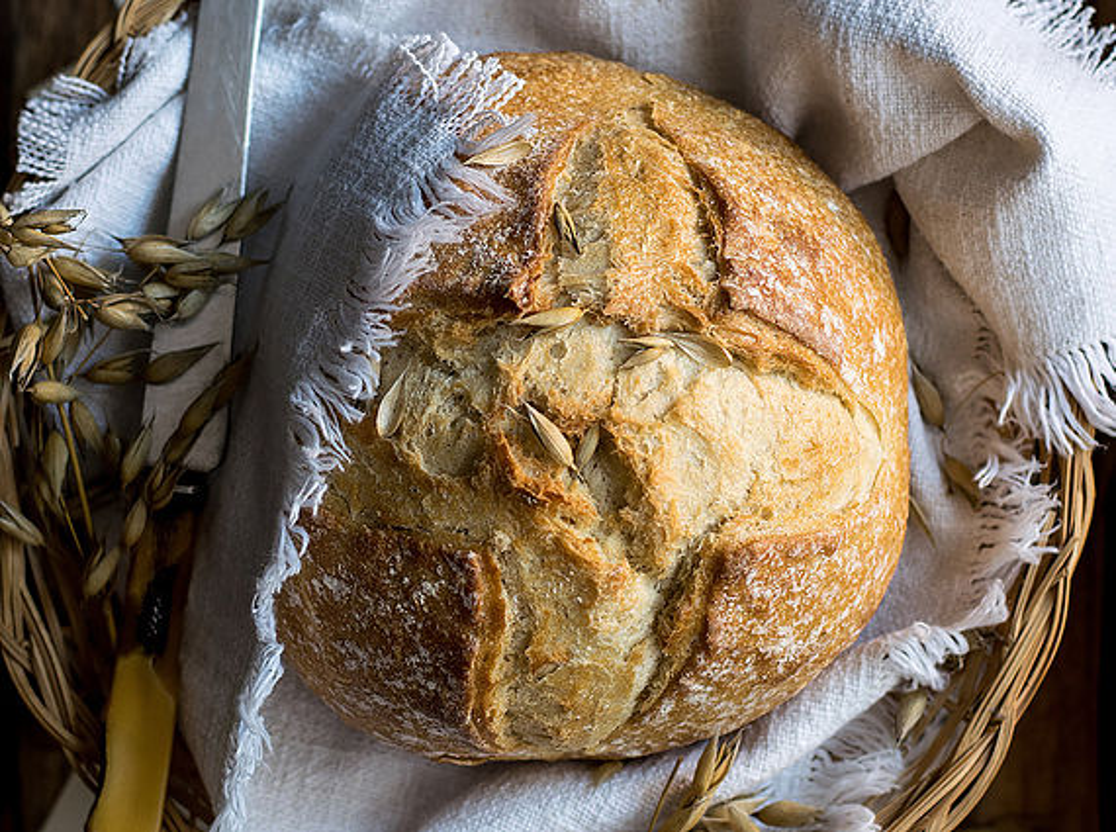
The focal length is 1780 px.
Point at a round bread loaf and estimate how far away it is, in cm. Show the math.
Position in the image: (678, 461)
Endpoints: (455, 760), (778, 138)
Size in the image = √((778 − 455)² + (760 − 138)²) = 701 px
Physical size ≈ 20.0 cm
Distance from the camera = focal length × physical size / size in the image = 1780 × 20.0 / 701 = 50.8 cm
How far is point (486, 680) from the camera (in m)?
0.512
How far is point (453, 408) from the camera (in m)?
0.504
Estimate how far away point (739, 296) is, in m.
0.502
